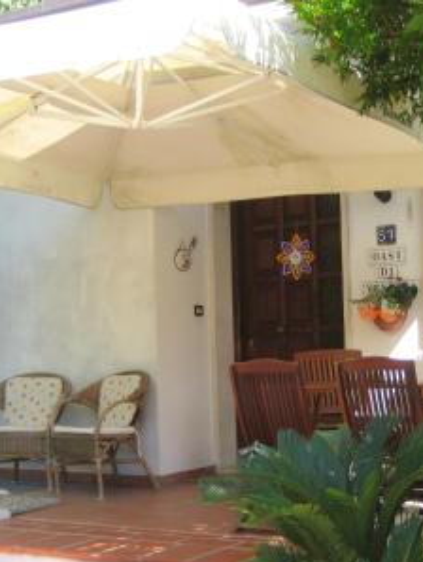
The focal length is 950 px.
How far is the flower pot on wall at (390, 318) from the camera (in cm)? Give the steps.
Opposite edges: (374, 320), (405, 320)
Real size ≈ 24.2 cm
Size in the image = 405 − 374 = 31 px
Depth = focal length × real size / size in the image = 950 × 24.2 / 31 = 741.6 cm
